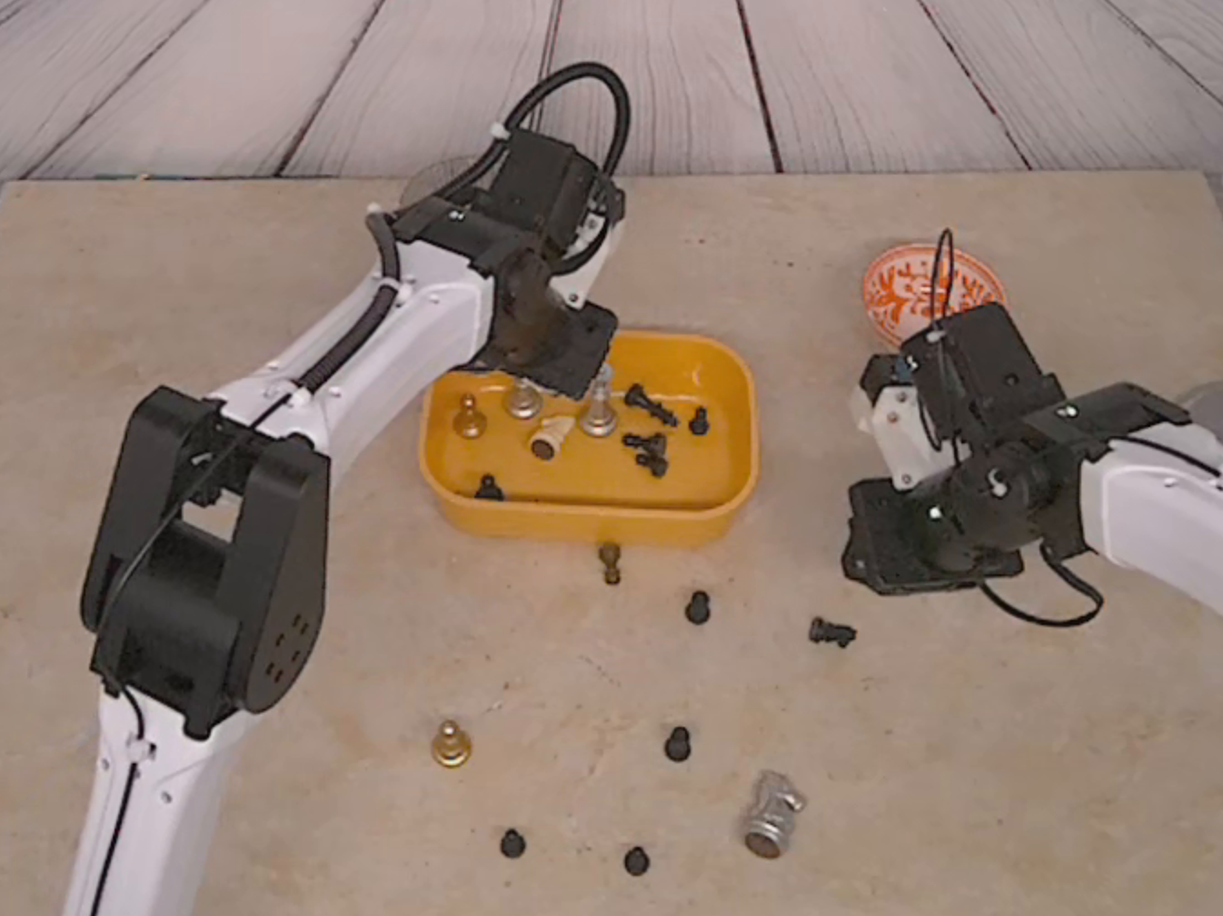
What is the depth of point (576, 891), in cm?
85.1
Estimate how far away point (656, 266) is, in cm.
119.8
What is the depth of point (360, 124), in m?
1.220
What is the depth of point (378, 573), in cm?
99.5
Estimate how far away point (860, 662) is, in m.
0.941
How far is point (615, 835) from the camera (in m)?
0.868
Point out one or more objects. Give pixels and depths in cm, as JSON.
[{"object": "silver rook chess piece", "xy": [775, 804], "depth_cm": 86.9}]
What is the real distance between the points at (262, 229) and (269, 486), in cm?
69.2
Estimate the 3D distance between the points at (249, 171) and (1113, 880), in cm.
88.7
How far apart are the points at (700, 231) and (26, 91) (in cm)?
60.0
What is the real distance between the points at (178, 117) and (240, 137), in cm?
5.7
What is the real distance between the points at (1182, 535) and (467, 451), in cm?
56.7
